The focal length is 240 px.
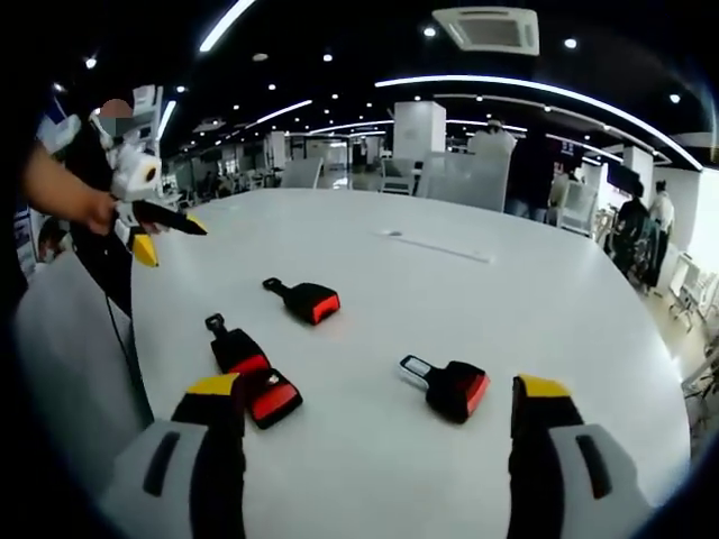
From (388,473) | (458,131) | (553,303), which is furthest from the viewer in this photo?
(458,131)

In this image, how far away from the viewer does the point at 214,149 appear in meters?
4.927

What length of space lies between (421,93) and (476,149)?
3.535 m

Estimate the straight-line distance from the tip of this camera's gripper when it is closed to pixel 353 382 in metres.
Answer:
0.100

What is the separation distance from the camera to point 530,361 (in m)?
0.220

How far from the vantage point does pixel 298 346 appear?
0.256 m

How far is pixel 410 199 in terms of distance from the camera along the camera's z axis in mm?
1093

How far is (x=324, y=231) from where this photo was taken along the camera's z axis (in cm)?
63.1

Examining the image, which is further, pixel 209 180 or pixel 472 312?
pixel 209 180

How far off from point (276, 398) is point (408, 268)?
12.73 inches

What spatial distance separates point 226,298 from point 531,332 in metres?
0.464

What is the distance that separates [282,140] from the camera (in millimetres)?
5499

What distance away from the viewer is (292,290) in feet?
1.047

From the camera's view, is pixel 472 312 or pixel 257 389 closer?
pixel 257 389

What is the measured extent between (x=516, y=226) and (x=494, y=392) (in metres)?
0.783

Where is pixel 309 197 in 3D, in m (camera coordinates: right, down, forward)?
(-0.302, -0.412, 1.169)

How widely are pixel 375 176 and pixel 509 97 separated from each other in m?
3.846

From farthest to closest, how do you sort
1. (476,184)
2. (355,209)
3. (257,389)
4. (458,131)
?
(458,131) → (476,184) → (355,209) → (257,389)

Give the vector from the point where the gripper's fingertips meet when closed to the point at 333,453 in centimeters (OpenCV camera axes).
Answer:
(-3.1, 7.8, 2.2)

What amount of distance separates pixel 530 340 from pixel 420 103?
531.8 centimetres

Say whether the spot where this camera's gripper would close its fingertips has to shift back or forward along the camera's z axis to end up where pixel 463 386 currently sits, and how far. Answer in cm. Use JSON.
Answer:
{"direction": "forward", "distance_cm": 4.6}

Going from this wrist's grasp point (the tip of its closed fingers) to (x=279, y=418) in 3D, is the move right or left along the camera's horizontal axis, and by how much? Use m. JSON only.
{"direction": "left", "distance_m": 0.079}

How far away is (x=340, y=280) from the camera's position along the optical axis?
394 mm

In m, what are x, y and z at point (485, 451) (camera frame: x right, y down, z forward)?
(0.097, 0.145, 0.137)

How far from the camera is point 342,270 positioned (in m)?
0.427

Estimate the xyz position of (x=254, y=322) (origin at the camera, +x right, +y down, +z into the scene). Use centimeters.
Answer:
(-15.1, 6.3, 28.9)
